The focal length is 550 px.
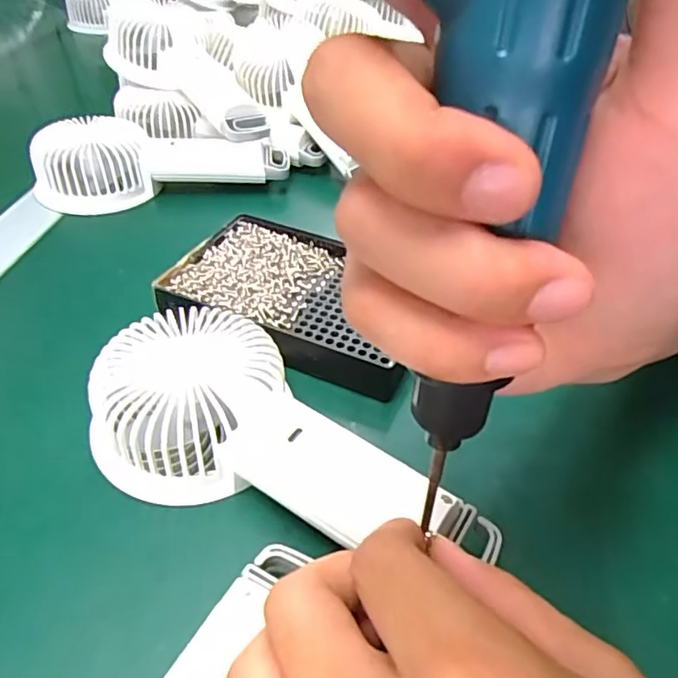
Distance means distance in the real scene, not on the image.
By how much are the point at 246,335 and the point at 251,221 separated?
126 mm

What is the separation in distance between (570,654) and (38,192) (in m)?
0.413

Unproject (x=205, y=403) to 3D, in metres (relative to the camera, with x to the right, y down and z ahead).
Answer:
(-0.054, 0.026, 0.222)

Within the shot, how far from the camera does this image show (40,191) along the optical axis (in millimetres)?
388

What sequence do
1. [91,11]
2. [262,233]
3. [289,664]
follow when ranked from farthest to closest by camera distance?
1. [91,11]
2. [262,233]
3. [289,664]

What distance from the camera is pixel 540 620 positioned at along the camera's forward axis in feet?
0.485

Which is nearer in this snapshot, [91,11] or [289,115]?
[289,115]

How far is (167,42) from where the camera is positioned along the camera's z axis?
1.412 feet

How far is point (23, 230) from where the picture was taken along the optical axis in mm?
377

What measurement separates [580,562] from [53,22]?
124.0 cm

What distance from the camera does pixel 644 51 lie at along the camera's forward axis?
0.346 ft

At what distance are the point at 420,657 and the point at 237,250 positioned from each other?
258mm

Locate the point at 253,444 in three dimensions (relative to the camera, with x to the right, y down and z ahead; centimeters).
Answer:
(-3.3, 4.1, 21.5)

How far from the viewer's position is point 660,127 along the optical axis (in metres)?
0.106

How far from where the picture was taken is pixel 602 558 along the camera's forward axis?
215 mm

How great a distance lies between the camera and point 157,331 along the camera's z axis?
242 millimetres

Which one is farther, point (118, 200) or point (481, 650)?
point (118, 200)

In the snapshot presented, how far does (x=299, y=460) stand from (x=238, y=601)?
2.11 inches

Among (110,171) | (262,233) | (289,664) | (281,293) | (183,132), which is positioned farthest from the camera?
(183,132)

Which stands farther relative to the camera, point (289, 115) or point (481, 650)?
point (289, 115)

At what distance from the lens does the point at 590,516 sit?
226 millimetres

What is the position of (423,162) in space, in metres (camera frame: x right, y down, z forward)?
(0.015, -0.030, 0.095)

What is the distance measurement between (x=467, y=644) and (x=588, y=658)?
4.9cm
